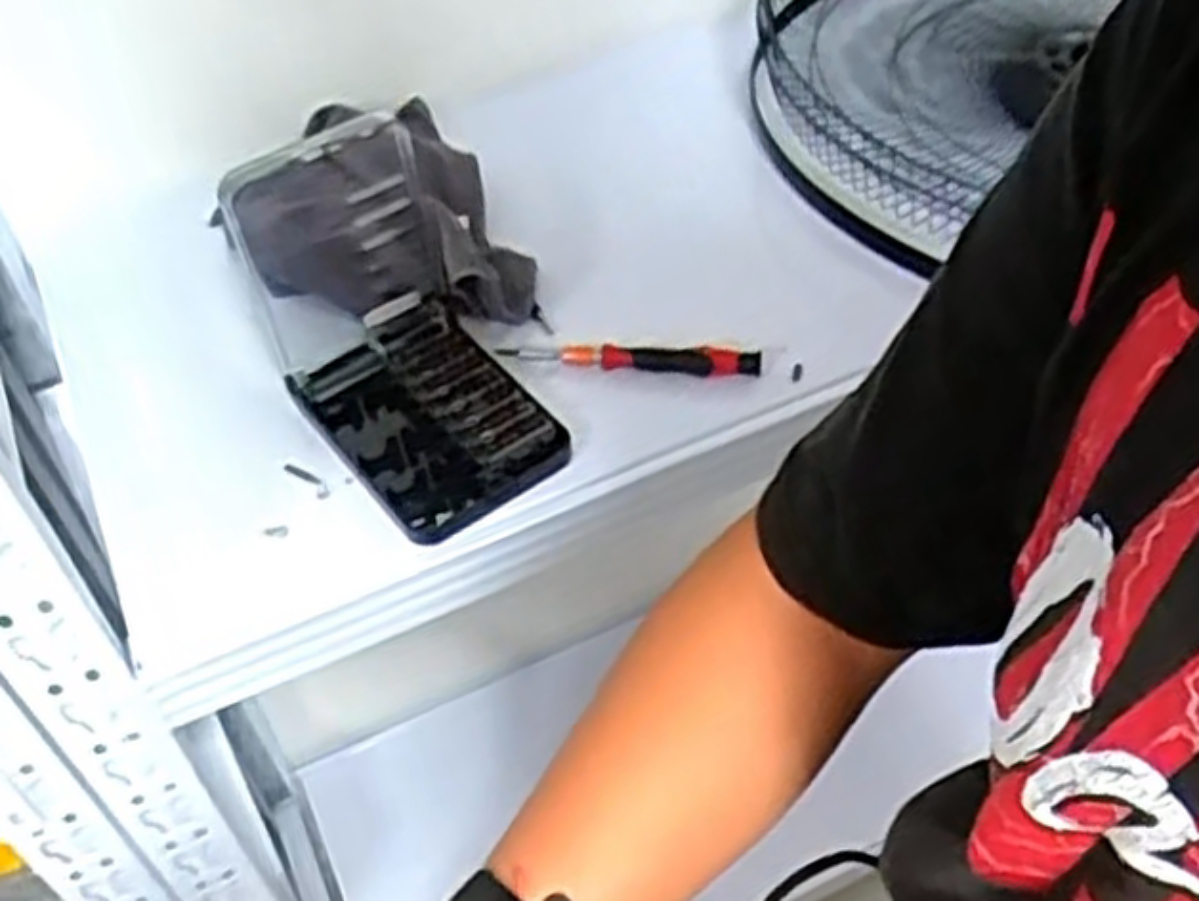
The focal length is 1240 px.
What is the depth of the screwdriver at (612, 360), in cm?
75.2
